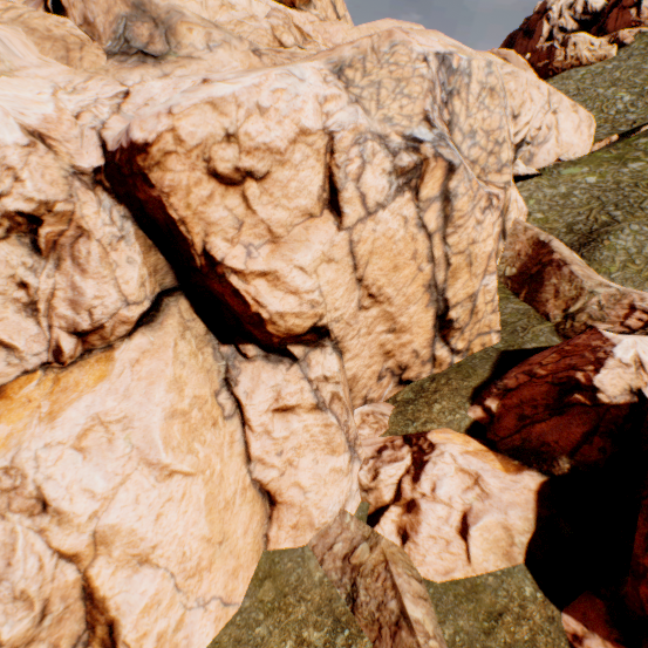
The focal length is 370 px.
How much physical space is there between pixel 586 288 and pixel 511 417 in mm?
10303

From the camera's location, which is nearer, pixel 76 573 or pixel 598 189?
pixel 76 573

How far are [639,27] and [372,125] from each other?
77875 millimetres

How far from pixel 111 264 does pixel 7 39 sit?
12554 mm

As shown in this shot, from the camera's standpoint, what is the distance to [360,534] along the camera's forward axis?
45.1ft

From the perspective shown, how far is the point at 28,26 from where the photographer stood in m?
17.5

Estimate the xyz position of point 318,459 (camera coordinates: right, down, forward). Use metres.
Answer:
(-0.25, 5.30, 14.62)

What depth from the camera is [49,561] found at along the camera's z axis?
392 inches

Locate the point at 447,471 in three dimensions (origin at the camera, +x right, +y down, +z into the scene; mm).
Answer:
(4808, 5804, 14959)

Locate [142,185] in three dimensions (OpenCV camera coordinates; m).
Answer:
(-5.87, -4.46, 11.85)

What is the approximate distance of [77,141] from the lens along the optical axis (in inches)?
533

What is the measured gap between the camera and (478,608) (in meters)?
12.3

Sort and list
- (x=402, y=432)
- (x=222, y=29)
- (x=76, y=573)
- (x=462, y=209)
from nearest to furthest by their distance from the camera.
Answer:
(x=76, y=573)
(x=462, y=209)
(x=402, y=432)
(x=222, y=29)

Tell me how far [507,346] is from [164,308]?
60.1ft

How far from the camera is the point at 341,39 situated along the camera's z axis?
28.5 meters

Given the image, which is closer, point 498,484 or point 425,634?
point 425,634

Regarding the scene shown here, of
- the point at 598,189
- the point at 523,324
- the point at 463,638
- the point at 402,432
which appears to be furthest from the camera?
the point at 598,189

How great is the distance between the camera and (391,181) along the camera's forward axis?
46.1ft

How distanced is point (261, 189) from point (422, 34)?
12526mm

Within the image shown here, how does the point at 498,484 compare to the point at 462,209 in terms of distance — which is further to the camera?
the point at 462,209

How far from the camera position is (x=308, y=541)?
559 inches

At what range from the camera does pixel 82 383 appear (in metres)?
12.5

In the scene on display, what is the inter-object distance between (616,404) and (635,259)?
13.9m
